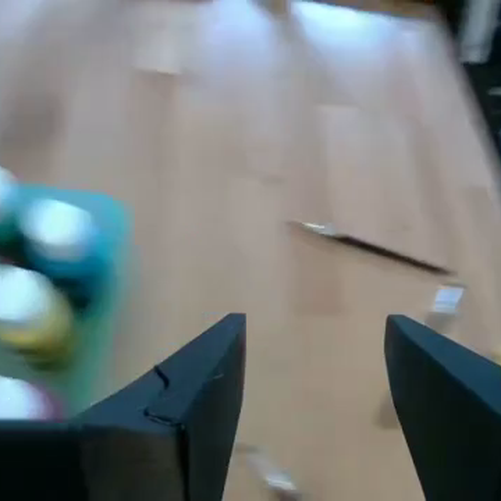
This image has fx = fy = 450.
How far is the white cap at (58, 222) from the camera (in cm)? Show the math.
Real size ≈ 3.0 cm
Edge pixels: (48, 258), (64, 202)
Size in the image = √((64 − 48)² + (258 − 202)²) = 58 px
Distance from the camera = focal length × real size / size in the image = 450 × 3.0 / 58 = 23.3 cm
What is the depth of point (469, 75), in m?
0.535
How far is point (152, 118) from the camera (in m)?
0.403
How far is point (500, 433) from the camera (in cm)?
6.0
